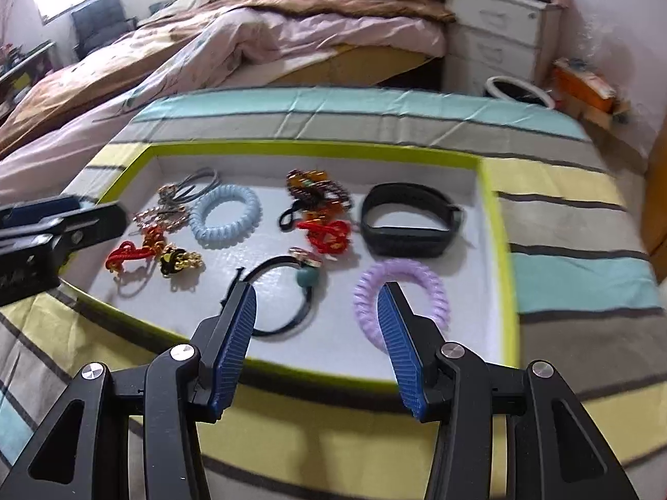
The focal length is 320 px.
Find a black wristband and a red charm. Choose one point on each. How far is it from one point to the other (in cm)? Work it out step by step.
Black wristband: at (386, 241), depth ≈ 17.6 cm
Red charm: at (329, 238), depth ≈ 18.9 cm
Gap in the image plane ≈ 3.2 cm
Depth gap = 18.9 − 17.6 = 1.3 cm
Total distance = √(gap in the image plane² + depth gap²) = √(3.2² + 1.3²) = 3.5 cm
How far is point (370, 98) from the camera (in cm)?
32.6
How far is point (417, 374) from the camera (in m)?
0.07
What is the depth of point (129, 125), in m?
0.38
